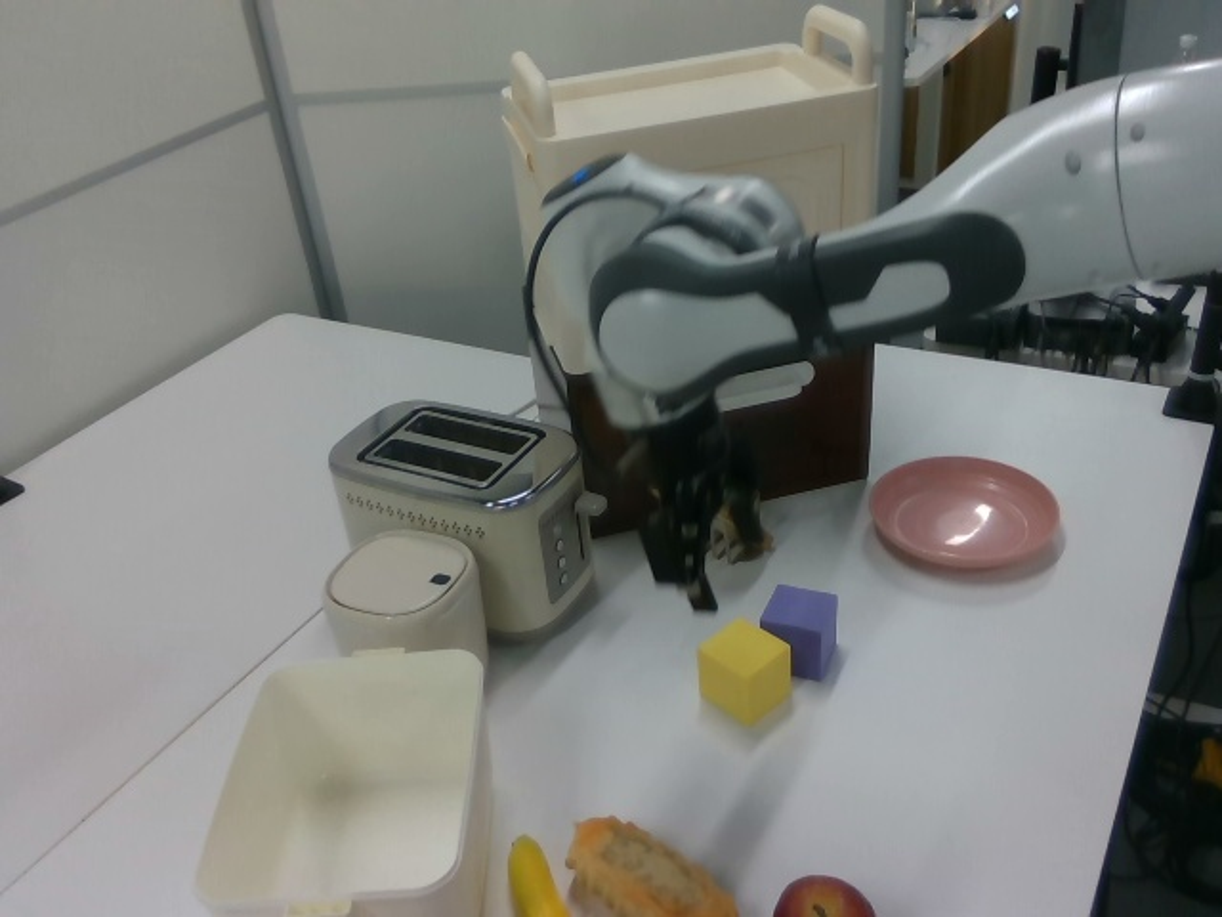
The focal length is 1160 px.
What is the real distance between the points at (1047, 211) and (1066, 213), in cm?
1.0
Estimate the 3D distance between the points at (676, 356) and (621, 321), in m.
0.04
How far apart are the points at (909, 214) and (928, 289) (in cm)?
4.2
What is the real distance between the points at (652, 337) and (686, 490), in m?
0.22
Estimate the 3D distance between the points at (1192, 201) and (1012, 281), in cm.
9.2
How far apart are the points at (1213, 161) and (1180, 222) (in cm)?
3.2
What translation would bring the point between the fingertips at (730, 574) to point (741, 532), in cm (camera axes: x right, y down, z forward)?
1.2, -3.3, 2.8
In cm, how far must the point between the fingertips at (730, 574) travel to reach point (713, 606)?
4.9
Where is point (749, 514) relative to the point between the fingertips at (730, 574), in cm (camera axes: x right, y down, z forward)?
1.7, -4.8, 1.2
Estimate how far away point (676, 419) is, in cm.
87.0
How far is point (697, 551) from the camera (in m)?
0.89
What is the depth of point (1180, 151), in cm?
57.3
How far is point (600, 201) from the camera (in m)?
0.78
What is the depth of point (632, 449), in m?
0.88
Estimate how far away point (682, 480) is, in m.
0.87
